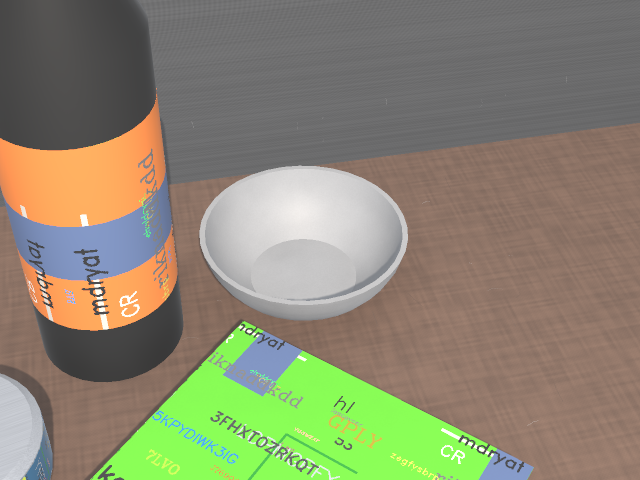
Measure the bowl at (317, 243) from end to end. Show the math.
Real size ≈ 11.2 cm
Opposite edges: (200, 243), (406, 243)
Apparent size = 406 - 200 = 206 px
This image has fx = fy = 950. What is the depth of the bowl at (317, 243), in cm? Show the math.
Distance from the camera = focal length × real size / apparent size = 950 × 11.2 / 206 = 51.7 cm
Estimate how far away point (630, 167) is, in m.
0.637
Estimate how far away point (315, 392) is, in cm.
45.6
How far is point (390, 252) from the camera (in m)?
0.537
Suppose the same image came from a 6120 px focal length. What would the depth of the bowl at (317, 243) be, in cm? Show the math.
Distance from the camera = focal length × real size / apparent size = 6120 × 11.2 / 206 = 332.7 cm
